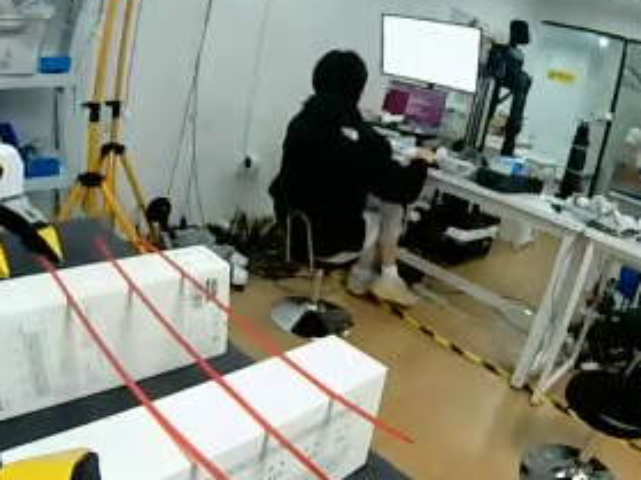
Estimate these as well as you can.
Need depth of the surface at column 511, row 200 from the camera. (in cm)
177.6 cm.

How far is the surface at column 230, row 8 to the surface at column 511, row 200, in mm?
1965 mm.

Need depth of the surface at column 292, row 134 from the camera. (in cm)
179.6 cm.

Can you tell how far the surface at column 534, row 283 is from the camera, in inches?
122.2 in.

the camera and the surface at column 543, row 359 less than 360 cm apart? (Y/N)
Y.

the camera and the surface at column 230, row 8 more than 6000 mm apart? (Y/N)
N.

